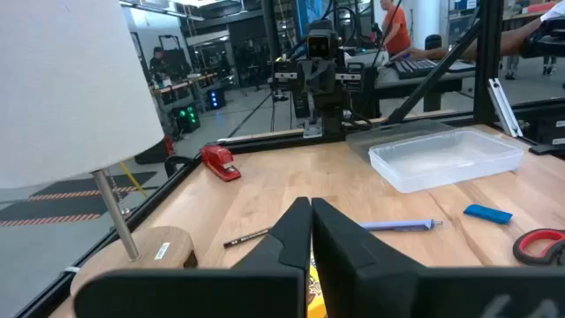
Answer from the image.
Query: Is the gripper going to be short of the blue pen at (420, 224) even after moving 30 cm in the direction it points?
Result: no
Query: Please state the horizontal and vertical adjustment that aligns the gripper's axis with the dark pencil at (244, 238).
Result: 6.9 cm to the left, then 18.7 cm down
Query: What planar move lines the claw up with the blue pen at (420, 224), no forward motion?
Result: 16.2 cm to the right, then 14.3 cm down
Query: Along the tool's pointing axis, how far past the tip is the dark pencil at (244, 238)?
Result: approximately 24.8 cm
